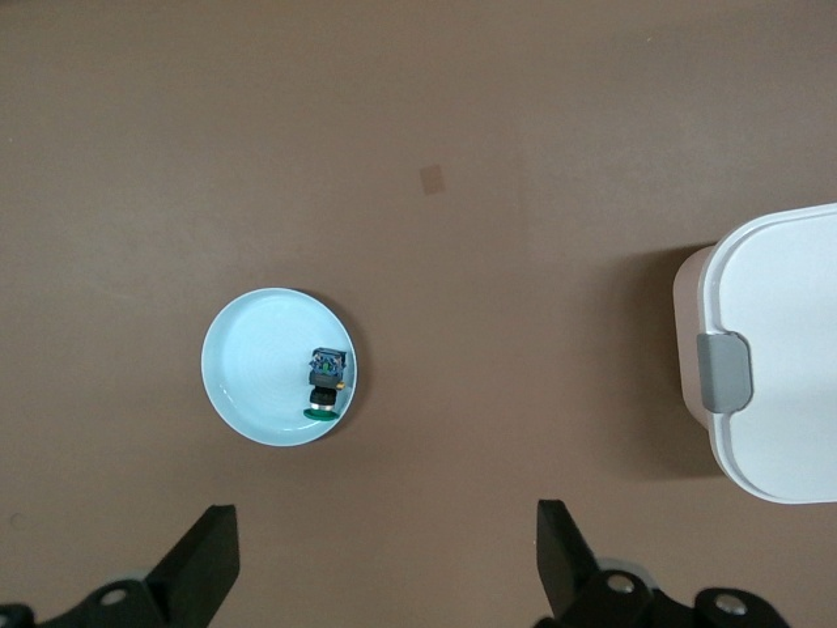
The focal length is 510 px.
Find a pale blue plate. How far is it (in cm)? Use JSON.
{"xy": [259, 343], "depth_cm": 59.1}
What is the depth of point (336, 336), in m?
0.581
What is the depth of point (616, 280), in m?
0.548
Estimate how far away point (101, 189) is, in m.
0.598
